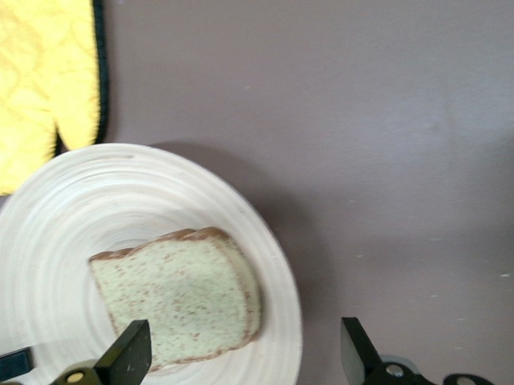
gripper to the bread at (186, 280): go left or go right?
left

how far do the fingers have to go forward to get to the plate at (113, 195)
131 mm

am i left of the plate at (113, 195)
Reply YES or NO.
NO

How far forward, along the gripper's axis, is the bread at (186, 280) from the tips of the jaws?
103 mm

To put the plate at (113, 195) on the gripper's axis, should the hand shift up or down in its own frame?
up

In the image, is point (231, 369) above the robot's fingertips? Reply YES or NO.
NO

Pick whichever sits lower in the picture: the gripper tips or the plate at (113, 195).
the gripper tips

